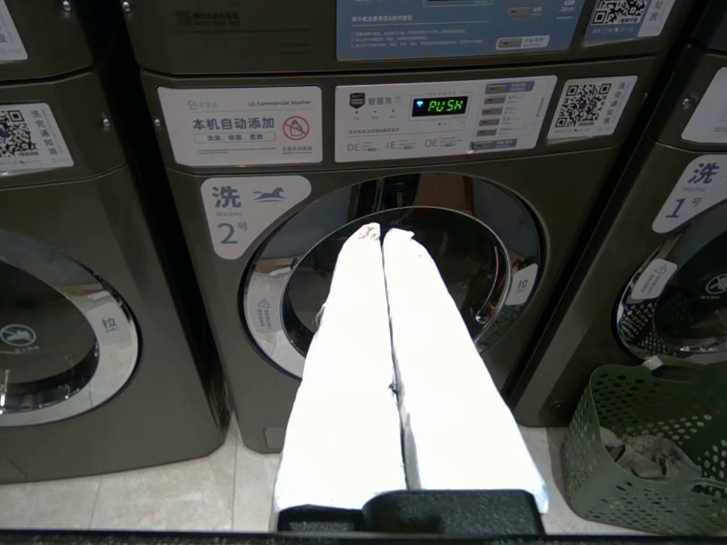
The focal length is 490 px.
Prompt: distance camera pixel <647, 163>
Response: About 792 millimeters

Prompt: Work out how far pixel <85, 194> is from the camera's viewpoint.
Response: About 654 millimeters

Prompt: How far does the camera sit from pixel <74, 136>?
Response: About 596 millimeters

